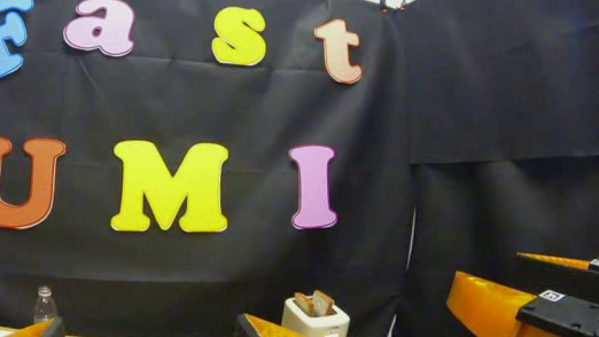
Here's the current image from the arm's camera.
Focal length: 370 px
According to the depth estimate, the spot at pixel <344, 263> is 1147 mm from the camera.
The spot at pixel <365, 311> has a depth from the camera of 1154 mm.
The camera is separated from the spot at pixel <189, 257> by 973 mm.
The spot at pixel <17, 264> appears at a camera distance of 738 mm.
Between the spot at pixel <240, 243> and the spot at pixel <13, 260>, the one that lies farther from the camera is the spot at pixel <240, 243>.
